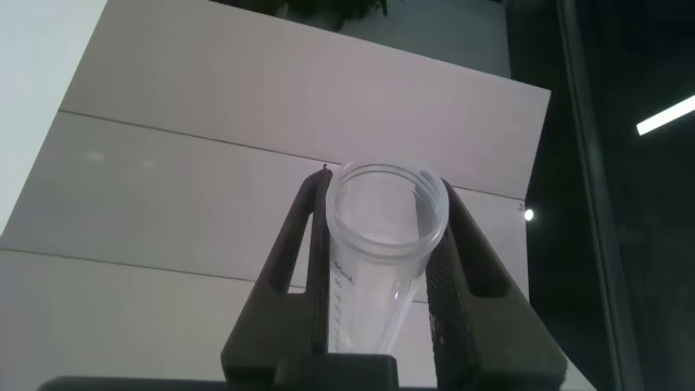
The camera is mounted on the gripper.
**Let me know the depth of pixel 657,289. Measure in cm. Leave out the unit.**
200.3

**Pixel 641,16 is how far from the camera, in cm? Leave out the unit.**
242.6

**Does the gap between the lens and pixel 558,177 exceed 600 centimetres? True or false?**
false

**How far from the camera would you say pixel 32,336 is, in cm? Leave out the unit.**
68.2

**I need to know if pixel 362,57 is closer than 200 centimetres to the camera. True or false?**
true

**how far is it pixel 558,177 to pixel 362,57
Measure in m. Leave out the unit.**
1.852

